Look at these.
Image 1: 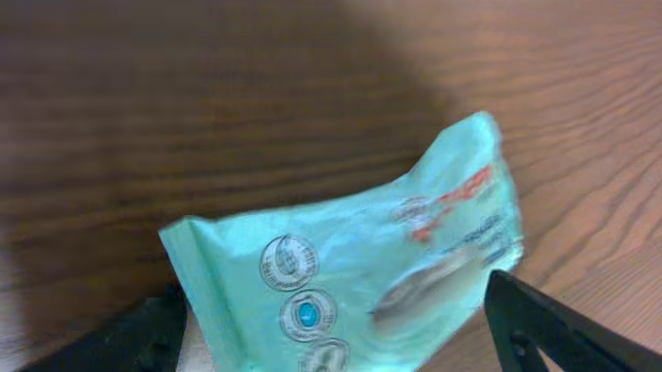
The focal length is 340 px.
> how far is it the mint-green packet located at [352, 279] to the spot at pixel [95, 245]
0.070m
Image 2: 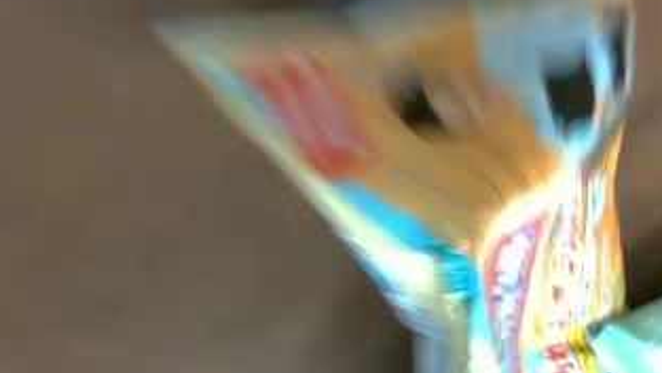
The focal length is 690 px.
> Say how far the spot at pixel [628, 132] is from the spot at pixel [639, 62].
0.022m
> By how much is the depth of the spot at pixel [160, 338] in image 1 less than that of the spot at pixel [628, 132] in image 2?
0.138m
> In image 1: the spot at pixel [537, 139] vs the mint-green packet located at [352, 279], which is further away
the spot at pixel [537, 139]
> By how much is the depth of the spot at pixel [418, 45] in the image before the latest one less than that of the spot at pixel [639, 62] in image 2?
0.063m
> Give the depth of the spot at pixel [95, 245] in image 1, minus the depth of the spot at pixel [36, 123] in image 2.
-0.117m
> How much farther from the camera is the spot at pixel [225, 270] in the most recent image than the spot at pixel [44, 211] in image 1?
0.124m
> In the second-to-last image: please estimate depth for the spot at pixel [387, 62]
0.138m
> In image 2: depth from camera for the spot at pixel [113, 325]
0.209m
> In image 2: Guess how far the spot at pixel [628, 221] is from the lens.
0.211m
